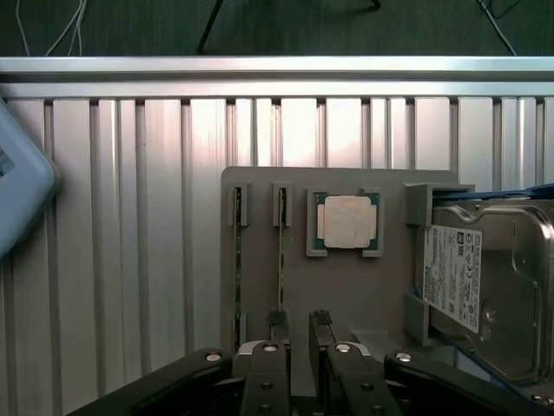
Prompt: Give the depth of the processor @ (346, 221) relative to the camera.
(A) 60.1 cm (B) 28.2 cm (C) 41.2 cm (D) 19.3 cm
Response: B

Prompt: Is the surface at (438, 39) in front of the ram @ (281, 261), as seen from the camera?
(A) Yes (B) No
Response: B

Prompt: What's the distance to the surface at (233, 207) from the camera position?
(A) 27.3 cm (B) 43.5 cm
Response: A

